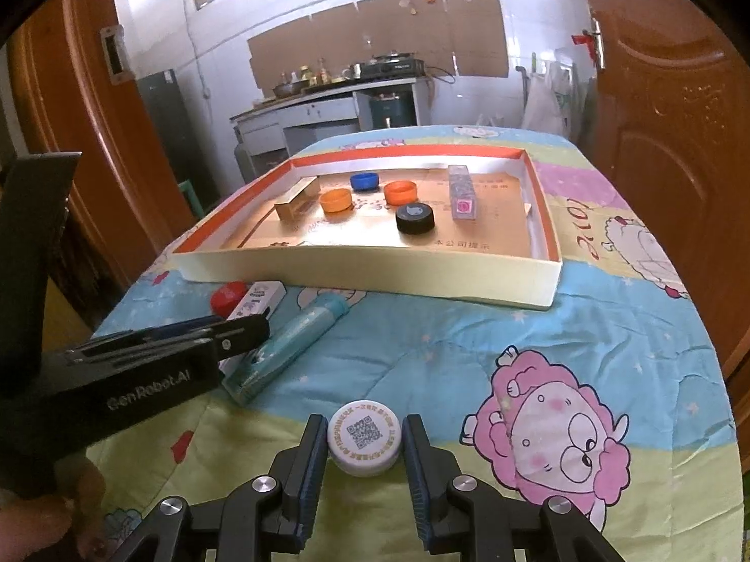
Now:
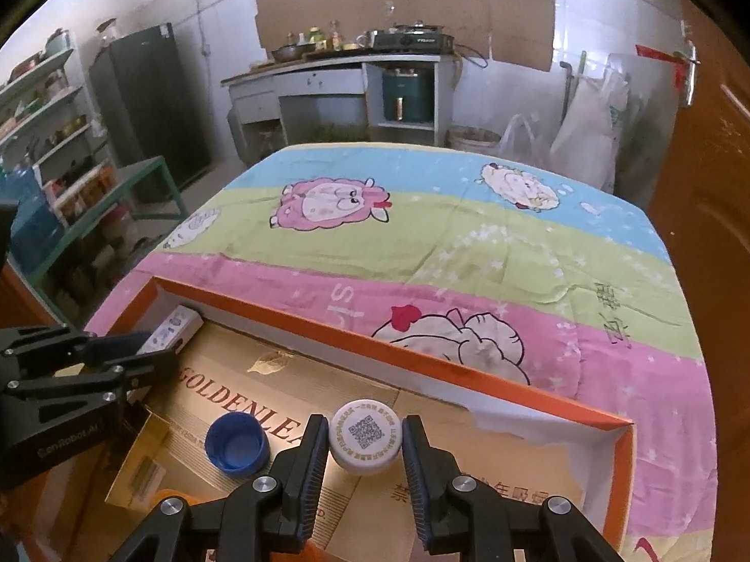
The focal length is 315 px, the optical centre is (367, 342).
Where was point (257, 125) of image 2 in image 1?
[265, 156]
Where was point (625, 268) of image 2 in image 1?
[539, 149]
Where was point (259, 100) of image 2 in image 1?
[266, 132]
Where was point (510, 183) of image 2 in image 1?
[469, 132]
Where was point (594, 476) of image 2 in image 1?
[521, 173]
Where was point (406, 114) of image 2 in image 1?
hidden
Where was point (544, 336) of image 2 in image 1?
hidden
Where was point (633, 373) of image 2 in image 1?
[542, 168]
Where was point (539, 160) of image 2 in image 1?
hidden
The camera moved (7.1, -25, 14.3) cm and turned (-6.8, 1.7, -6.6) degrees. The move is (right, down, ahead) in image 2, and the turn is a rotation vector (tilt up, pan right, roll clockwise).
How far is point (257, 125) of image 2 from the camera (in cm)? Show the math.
Match in image 1: (265, 156)
Lens distortion: too large to triangulate
Depth ≈ 146.1 cm
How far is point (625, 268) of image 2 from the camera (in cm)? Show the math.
Match in image 1: (539, 149)
Lens distortion: too large to triangulate
Depth ≈ 20.2 cm
